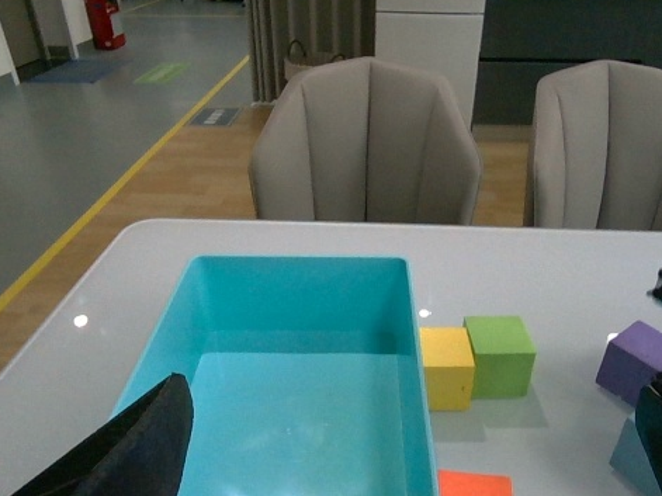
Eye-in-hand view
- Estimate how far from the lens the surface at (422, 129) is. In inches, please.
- 39.4 inches
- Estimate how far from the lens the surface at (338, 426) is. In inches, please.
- 21.0 inches
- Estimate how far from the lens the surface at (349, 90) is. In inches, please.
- 39.7 inches
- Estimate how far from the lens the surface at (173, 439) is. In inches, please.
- 3.6 inches
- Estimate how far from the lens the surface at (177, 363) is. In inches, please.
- 21.7 inches
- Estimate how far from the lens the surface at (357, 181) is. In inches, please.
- 40.6 inches
